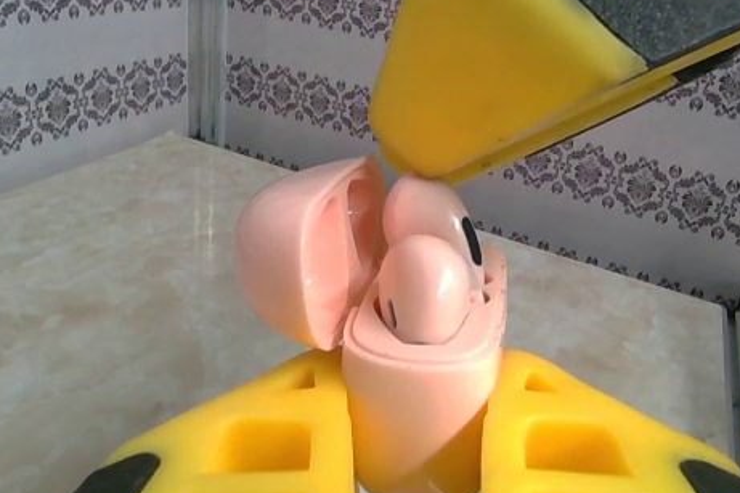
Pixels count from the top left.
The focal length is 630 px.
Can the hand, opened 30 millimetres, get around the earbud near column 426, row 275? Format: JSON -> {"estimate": true}
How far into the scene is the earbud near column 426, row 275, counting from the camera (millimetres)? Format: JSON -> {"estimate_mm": 77}
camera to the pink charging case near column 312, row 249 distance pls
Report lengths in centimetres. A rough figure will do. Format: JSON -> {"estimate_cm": 8}
